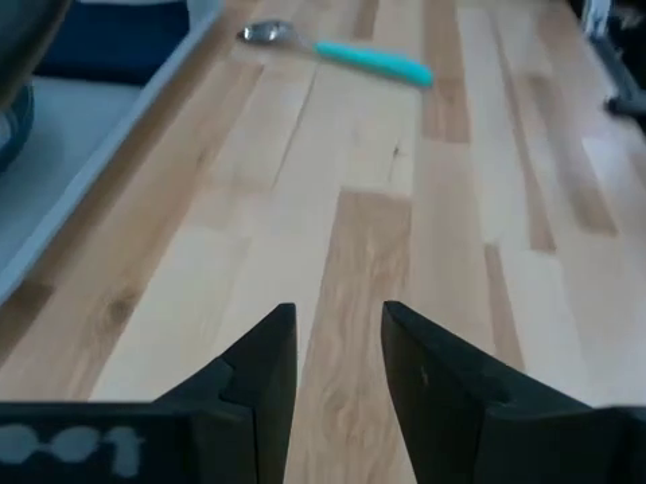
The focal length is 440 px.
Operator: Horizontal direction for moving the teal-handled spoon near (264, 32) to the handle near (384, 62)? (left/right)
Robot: right
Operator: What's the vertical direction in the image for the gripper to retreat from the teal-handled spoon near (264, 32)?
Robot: down
